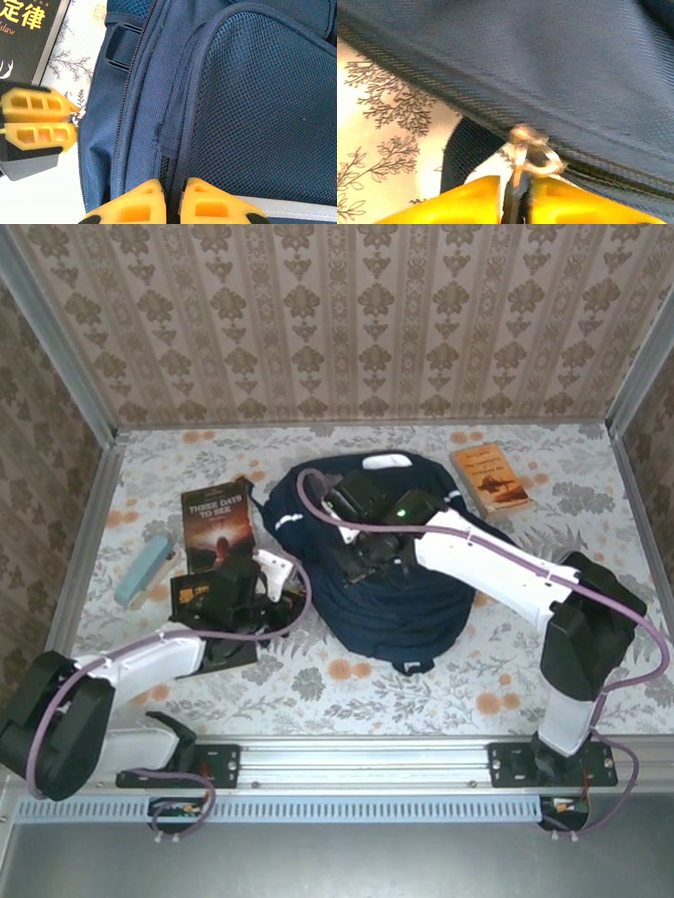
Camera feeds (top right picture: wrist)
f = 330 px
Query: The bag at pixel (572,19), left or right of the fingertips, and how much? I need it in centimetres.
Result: right 1.3 cm
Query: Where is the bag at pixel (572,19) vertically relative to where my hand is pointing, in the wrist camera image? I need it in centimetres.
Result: up 4.9 cm
